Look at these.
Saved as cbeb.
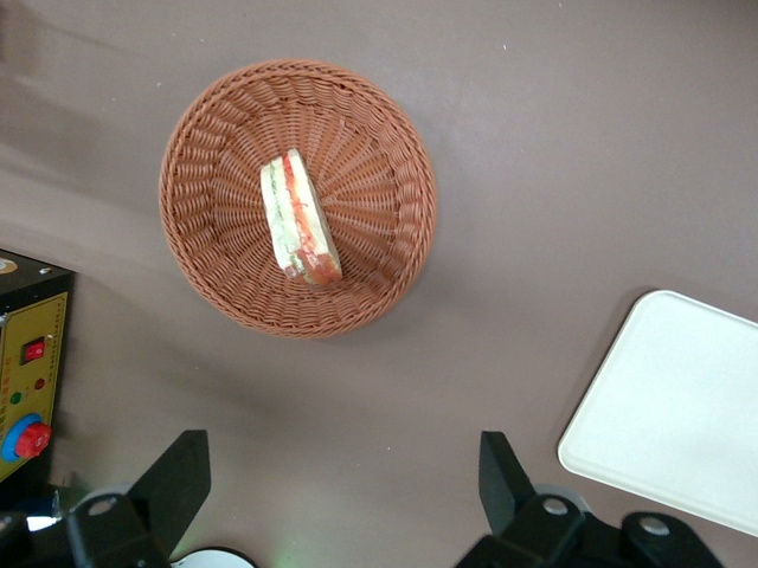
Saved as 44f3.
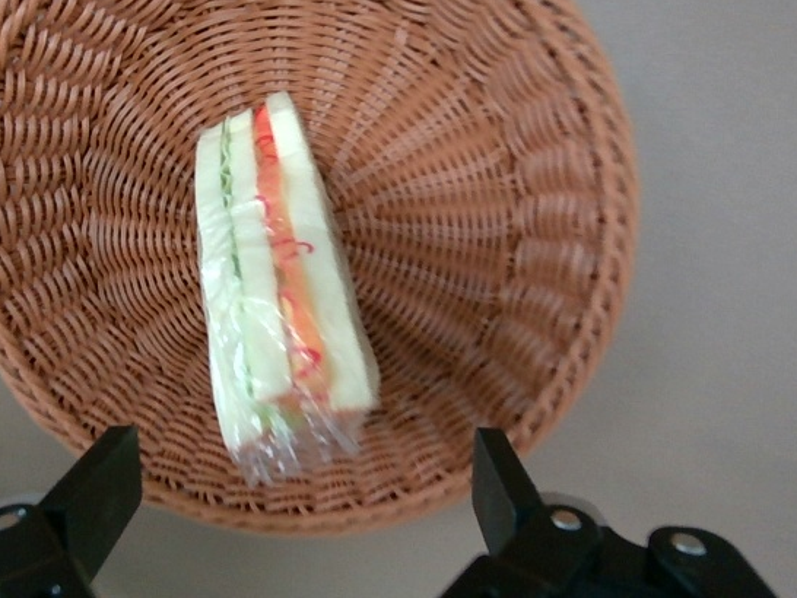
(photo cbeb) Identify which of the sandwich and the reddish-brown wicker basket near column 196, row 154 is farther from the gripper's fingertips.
The reddish-brown wicker basket.
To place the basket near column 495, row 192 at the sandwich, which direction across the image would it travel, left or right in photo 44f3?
Left.
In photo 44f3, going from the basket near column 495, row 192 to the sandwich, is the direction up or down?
Down.
